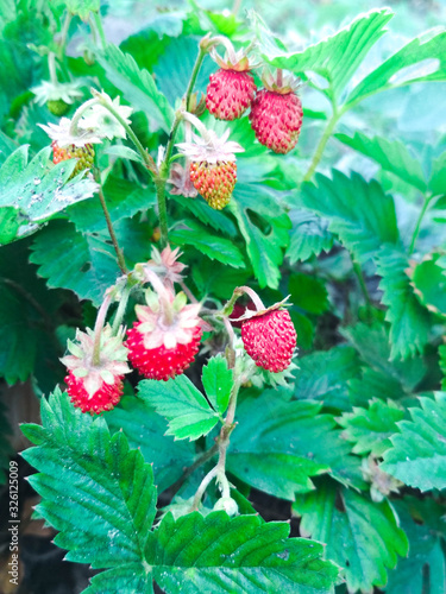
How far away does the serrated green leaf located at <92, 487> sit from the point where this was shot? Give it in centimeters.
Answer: Approximately 19.9 centimetres
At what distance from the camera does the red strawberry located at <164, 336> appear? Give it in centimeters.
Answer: Approximately 18.6 centimetres
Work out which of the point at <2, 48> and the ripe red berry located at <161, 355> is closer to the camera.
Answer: The ripe red berry located at <161, 355>
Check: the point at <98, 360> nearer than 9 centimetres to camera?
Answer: No
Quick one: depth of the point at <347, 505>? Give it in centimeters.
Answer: Approximately 23.9 centimetres
